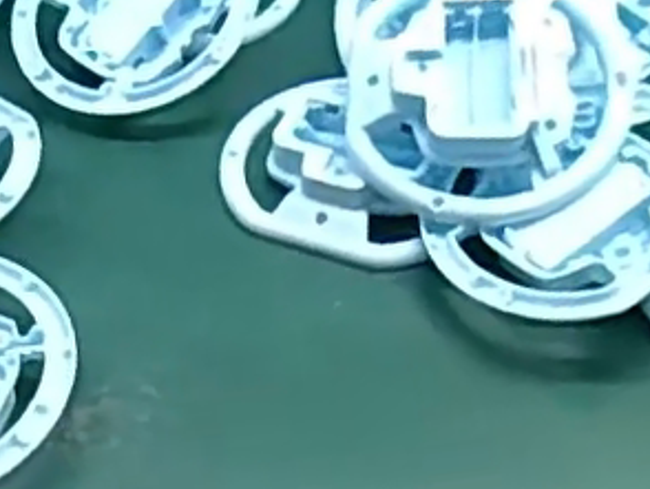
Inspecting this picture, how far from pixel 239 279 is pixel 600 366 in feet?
0.42

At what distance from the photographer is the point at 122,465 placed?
394 millimetres

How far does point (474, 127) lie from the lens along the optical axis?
44.8cm

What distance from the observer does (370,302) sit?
1.475ft

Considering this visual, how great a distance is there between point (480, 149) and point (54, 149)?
0.553 ft

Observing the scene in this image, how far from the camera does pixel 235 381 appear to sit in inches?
16.73

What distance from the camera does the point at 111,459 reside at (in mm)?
395

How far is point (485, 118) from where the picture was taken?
0.45 meters

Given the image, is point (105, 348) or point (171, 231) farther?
point (171, 231)

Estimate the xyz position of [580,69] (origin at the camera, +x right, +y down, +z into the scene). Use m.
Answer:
(0.093, -0.064, 0.482)

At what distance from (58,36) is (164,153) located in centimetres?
8.0

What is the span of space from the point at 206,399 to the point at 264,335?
35mm

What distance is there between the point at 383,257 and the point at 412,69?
6.8 centimetres

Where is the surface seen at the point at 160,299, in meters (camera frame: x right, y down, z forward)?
(-0.059, 0.020, 0.445)

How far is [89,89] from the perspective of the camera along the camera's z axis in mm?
511

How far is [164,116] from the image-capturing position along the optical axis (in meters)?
0.51

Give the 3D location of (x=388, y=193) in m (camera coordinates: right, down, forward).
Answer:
(0.022, -0.018, 0.456)

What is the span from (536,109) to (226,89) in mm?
133

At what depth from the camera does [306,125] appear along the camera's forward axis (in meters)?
0.49
